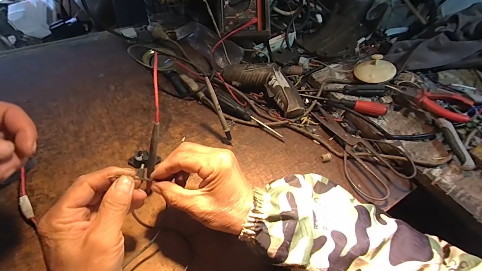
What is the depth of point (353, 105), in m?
0.461
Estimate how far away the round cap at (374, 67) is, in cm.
50.5
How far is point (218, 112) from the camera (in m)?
0.396
